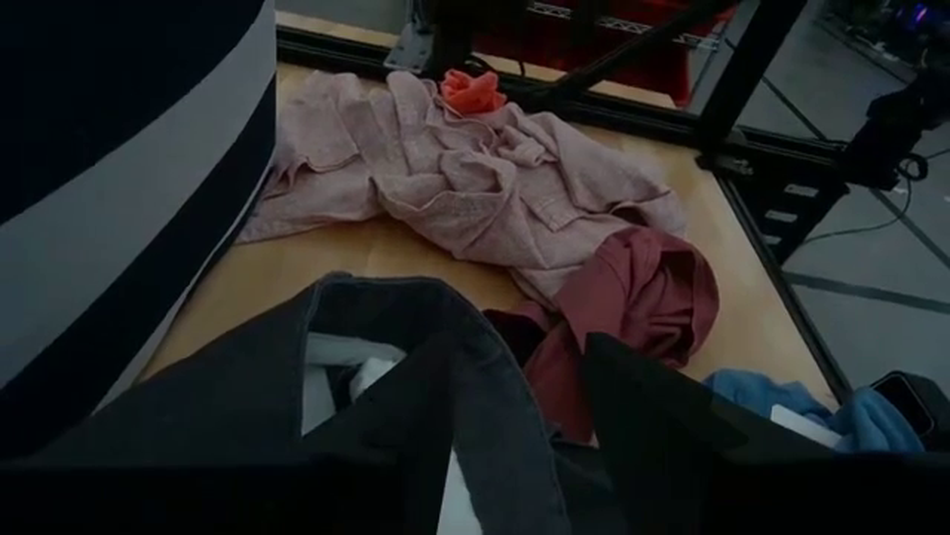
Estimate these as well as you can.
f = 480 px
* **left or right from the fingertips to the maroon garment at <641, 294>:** right
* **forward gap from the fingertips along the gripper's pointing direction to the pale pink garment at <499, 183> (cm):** 28.1
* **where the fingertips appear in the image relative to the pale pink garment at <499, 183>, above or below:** below
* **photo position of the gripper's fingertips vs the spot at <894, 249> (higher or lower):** lower
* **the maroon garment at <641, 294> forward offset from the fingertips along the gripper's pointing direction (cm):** 21.9
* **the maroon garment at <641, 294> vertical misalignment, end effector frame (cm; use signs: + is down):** 7.6
